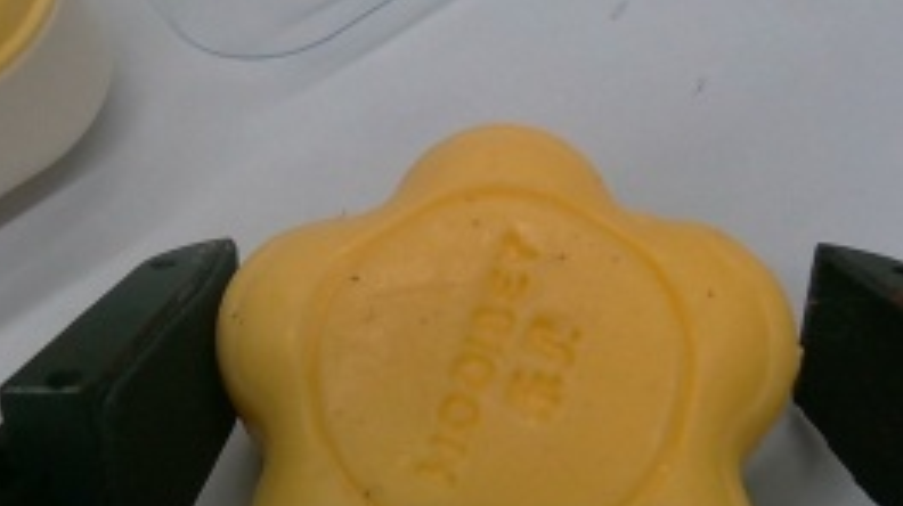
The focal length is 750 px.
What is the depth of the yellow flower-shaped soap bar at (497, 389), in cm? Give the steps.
Physical span ~ 5.3 cm
Edge pixels: (230, 389), (788, 389)
Apparent span = 788 - 230 = 558 px
Distance = focal length * physical span / apparent span = 750 * 5.3 / 558 = 7.1 cm
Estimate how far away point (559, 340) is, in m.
0.074
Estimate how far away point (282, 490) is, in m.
0.071
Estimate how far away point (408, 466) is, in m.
0.069
